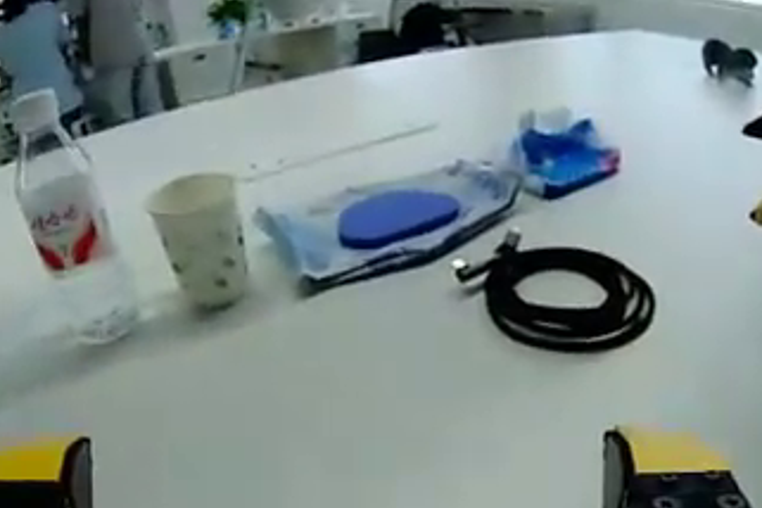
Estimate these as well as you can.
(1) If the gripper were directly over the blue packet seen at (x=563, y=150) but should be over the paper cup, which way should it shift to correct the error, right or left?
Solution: left
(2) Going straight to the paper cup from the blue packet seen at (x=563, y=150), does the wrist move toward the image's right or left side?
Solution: left
